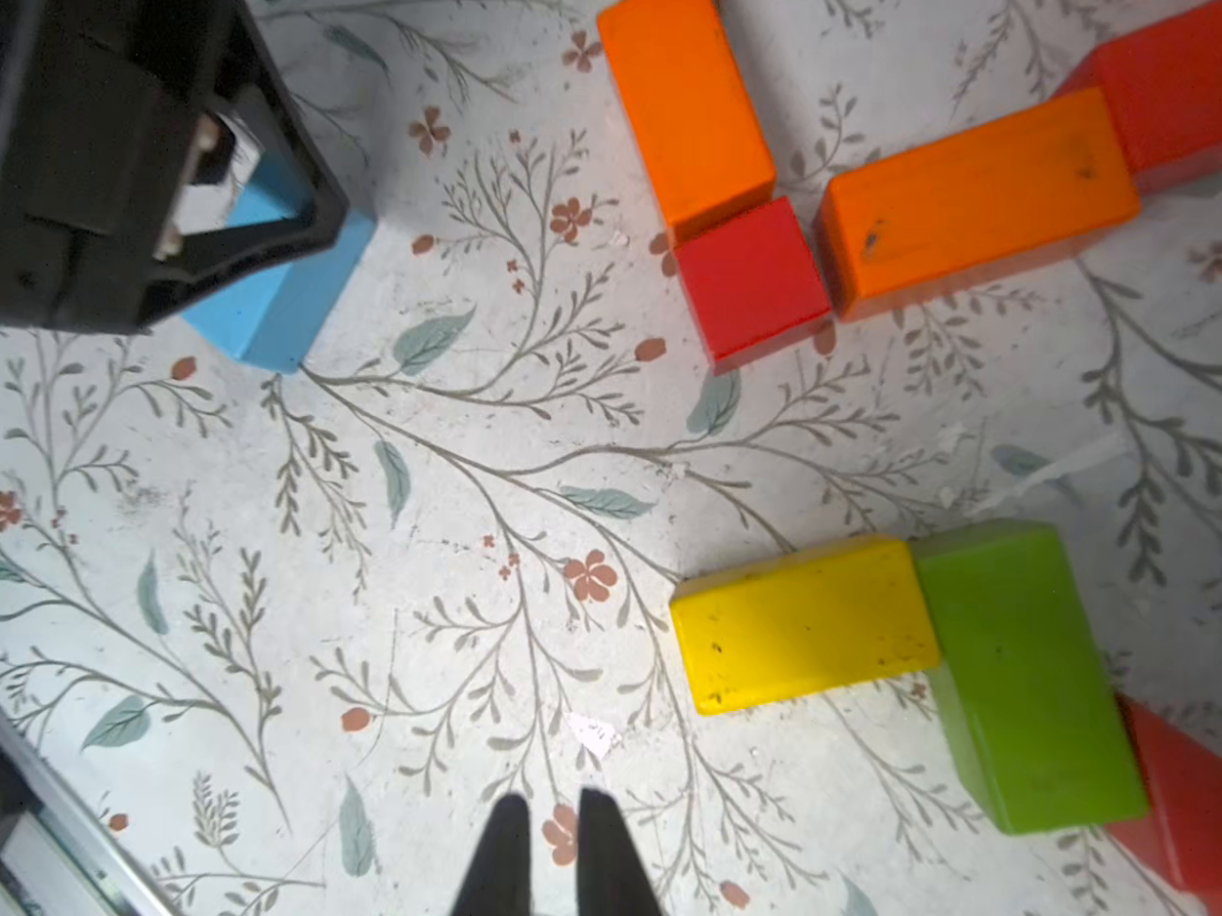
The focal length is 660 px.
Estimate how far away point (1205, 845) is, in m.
0.139
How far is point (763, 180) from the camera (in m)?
0.165
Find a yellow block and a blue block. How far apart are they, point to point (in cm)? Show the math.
Yellow block: at (787, 627), depth ~ 16.0 cm
Blue block: at (260, 317), depth ~ 20.1 cm
Difference in the image plane ~ 16.6 cm
Depth difference = 20.1 - 16.0 = 4.1 cm
Total distance = sqrt(difference in the image plane**2 + depth difference**2) = sqrt(16.6**2 + 4.1**2) = 17.1 cm
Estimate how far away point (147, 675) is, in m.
0.237
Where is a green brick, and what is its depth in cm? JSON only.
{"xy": [1022, 687], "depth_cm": 14.7}
